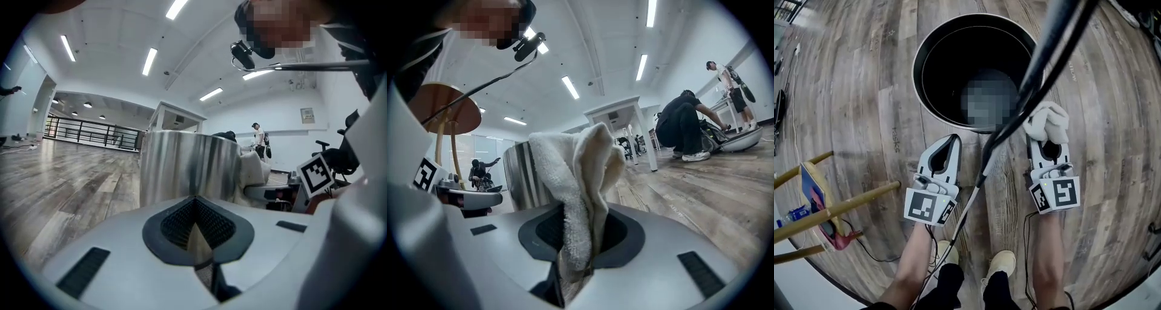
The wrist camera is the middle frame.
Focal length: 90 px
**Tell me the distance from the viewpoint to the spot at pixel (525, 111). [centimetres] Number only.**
427

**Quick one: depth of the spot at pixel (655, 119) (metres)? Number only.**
2.84

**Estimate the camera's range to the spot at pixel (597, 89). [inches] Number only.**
151

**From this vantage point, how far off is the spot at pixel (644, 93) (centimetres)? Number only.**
356

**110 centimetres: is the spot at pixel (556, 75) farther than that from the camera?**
Yes.

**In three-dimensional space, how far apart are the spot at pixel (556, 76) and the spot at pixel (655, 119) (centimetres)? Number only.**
412

